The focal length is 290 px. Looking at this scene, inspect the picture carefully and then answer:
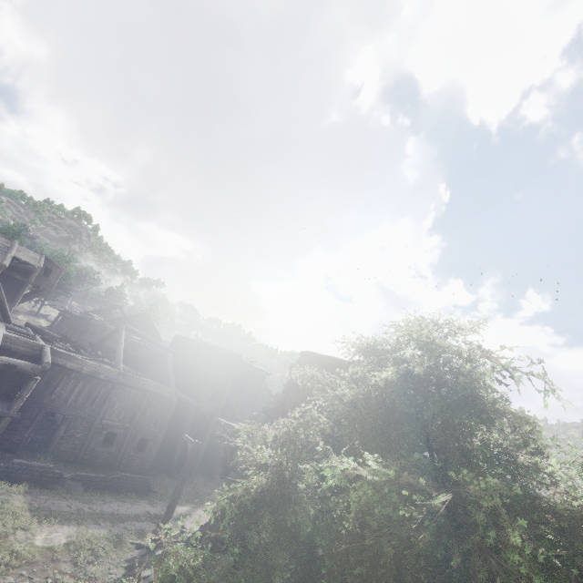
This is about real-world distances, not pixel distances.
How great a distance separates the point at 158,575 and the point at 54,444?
19357 millimetres

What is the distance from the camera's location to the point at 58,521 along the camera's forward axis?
11938 mm

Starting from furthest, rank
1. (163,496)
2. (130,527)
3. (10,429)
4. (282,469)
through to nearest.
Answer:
(163,496), (10,429), (130,527), (282,469)

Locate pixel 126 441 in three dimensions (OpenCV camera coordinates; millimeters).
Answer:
(-11636, 10546, 20516)

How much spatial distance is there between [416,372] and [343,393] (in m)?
2.13

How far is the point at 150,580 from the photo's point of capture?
10.9 metres

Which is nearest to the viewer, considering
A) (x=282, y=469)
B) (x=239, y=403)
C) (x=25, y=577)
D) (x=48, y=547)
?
(x=282, y=469)

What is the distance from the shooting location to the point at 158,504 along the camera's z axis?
17438 mm

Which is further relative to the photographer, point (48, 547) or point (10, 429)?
point (10, 429)

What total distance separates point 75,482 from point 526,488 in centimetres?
1997

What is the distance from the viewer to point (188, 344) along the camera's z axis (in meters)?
30.8

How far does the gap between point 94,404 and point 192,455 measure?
9.64 meters

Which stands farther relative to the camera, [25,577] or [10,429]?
[10,429]

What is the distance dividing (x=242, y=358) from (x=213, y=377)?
146 inches

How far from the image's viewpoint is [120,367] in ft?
68.8

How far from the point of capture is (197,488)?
75.4 feet

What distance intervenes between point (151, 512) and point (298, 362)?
39.3 feet

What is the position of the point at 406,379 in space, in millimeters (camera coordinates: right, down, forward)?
(2029, 1548, 5133)

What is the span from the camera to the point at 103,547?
12109mm

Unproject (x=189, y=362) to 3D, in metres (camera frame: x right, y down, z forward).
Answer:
(-10.20, 7.02, 29.00)

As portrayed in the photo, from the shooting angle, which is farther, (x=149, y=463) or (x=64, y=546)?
(x=149, y=463)

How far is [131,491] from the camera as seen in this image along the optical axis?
58.9 ft

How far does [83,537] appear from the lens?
39.4 ft
